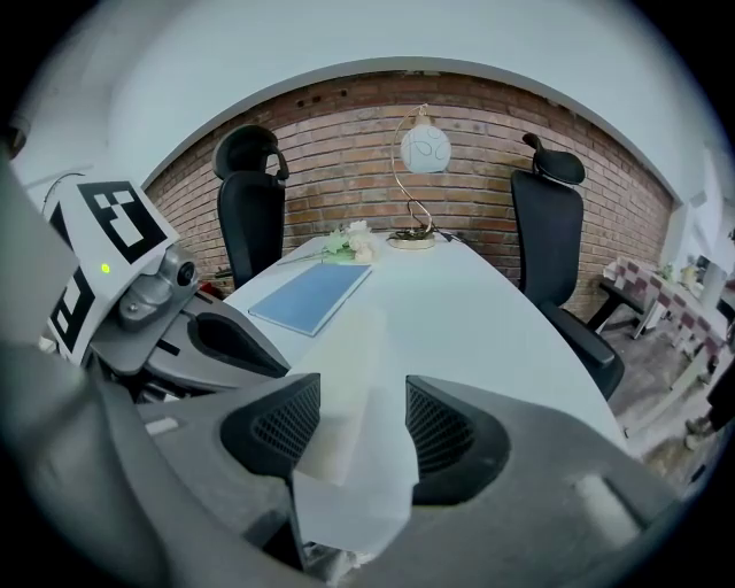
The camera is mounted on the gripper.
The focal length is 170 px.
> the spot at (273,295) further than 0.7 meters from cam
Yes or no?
no
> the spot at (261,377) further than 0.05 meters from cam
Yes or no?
yes
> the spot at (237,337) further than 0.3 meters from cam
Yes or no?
no
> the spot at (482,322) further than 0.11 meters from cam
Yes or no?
yes
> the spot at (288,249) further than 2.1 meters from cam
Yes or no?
no
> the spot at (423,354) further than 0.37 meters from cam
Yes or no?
no
